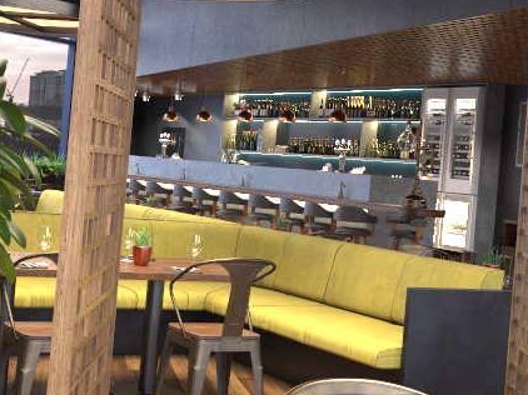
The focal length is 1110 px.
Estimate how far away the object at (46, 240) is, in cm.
600.0
